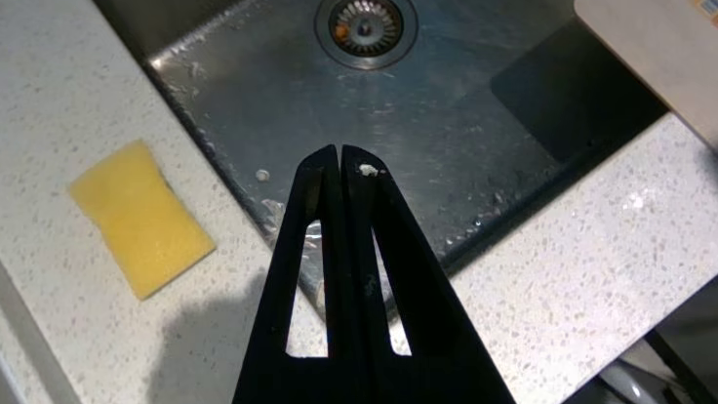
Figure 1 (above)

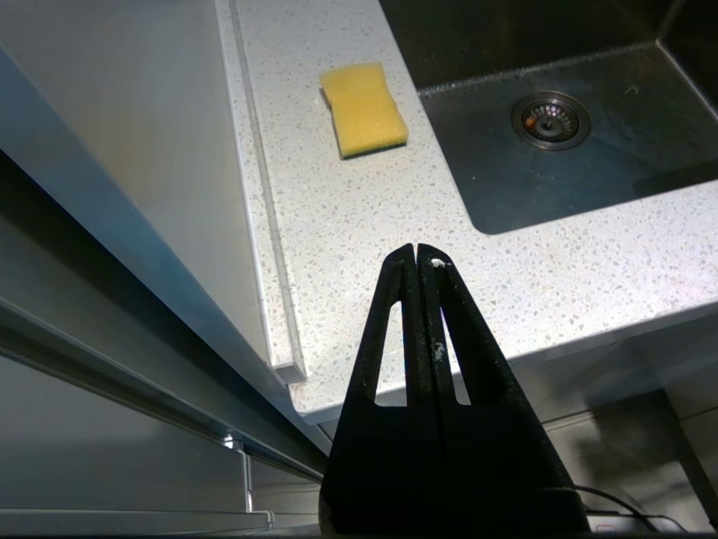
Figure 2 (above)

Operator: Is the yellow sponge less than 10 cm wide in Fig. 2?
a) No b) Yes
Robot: b
